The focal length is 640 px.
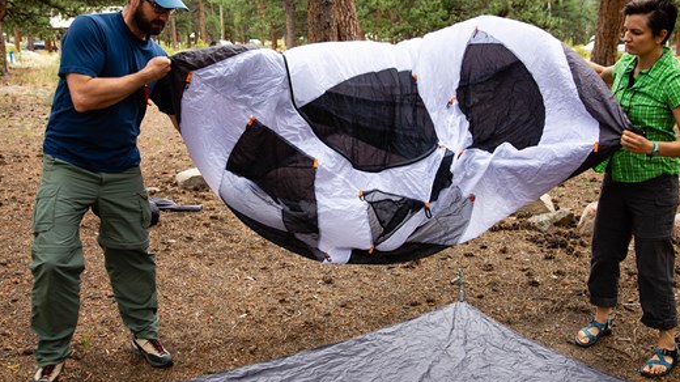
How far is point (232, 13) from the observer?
5036cm

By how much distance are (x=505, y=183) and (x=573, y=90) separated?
1.81ft

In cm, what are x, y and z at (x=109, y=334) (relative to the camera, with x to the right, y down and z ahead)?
(-127, 79, 359)

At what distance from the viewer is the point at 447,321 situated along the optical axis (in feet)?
12.1

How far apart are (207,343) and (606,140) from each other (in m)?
2.32

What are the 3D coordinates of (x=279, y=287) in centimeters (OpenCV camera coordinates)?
(-40, 64, 431)

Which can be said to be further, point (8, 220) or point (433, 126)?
point (8, 220)

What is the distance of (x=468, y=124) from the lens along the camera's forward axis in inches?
130

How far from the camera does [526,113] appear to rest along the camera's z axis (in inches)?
125

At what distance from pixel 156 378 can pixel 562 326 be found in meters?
2.26

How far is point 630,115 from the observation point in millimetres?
2983

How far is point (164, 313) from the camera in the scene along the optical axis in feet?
12.8

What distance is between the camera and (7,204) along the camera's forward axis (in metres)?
5.76

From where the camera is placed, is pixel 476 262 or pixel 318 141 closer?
pixel 318 141

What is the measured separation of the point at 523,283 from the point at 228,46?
2.48m

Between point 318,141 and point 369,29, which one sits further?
point 369,29

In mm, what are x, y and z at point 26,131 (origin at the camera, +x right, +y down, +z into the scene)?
(-4483, -855, 9368)

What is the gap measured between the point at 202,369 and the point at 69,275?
834 mm

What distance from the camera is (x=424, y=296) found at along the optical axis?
4.16m

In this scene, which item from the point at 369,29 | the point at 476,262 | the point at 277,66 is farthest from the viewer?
the point at 369,29

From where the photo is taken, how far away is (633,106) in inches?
117

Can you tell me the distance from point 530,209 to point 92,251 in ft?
11.7

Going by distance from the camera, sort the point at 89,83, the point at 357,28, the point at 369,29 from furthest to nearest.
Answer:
the point at 369,29
the point at 357,28
the point at 89,83
